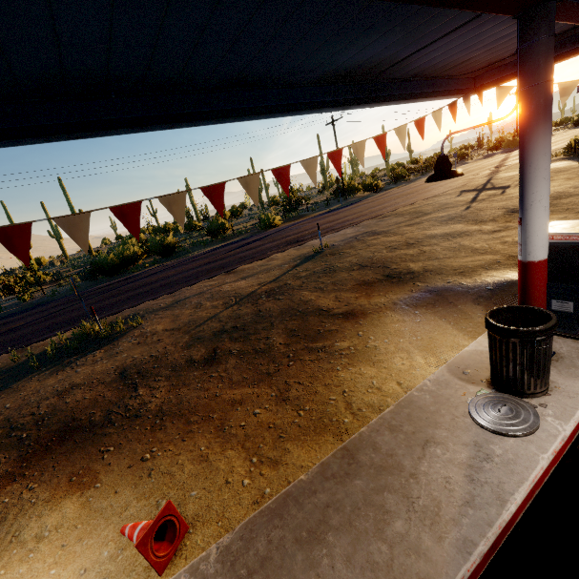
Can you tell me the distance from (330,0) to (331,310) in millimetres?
5555

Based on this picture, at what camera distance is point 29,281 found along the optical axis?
85.0 ft

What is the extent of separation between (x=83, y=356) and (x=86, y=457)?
14.0 ft

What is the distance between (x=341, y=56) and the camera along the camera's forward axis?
355cm

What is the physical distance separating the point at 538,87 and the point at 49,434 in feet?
26.6

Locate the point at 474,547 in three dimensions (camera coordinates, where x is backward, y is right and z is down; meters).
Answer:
(-2.31, 1.39, 1.95)

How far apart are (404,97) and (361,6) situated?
10.4ft

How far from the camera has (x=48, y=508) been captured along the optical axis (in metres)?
3.63

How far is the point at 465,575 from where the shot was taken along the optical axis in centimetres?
218

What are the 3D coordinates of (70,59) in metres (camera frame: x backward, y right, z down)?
(-2.30, -1.66, -1.74)

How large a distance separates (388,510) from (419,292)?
17.7ft

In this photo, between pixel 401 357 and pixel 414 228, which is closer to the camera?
pixel 401 357

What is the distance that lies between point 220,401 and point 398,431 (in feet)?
9.20

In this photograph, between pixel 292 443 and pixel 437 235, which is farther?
pixel 437 235

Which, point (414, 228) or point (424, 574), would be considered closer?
point (424, 574)

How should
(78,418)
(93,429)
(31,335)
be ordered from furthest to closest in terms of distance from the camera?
(31,335)
(78,418)
(93,429)

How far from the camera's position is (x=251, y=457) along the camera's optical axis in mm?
3791

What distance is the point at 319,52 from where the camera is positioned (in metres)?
3.29

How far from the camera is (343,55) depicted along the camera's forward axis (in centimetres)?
353

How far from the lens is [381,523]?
261 centimetres

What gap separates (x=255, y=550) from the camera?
2.62 metres

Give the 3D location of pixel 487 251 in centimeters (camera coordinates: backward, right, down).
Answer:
(-874, 563, -108)

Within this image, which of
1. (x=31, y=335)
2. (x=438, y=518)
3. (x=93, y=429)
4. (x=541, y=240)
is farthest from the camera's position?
(x=31, y=335)
